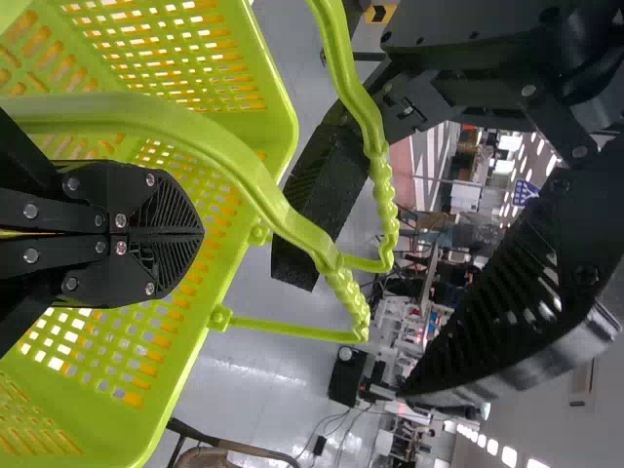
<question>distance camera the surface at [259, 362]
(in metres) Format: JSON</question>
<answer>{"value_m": 2.607}</answer>
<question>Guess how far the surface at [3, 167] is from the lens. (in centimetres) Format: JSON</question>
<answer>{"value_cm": 12.8}</answer>
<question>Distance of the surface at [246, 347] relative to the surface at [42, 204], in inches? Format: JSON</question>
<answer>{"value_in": 94.3}</answer>
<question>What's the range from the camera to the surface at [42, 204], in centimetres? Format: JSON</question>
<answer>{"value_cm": 13.1}</answer>
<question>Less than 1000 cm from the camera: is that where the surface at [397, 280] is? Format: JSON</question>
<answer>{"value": true}</answer>
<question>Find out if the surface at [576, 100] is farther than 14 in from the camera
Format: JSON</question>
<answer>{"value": false}</answer>
